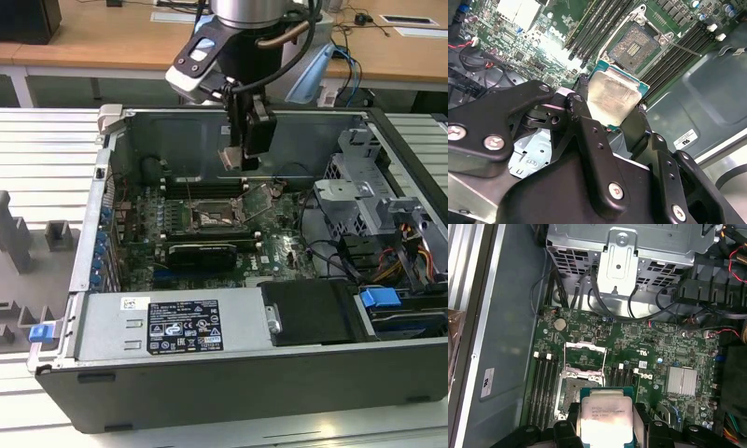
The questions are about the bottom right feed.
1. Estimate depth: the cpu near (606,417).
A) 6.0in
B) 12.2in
A
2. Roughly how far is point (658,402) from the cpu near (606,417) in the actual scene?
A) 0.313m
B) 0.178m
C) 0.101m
B
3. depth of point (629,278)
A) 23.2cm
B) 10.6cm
A
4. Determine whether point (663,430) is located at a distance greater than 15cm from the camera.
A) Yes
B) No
B
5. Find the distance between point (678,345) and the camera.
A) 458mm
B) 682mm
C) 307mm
C
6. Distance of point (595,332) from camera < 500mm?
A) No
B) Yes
B
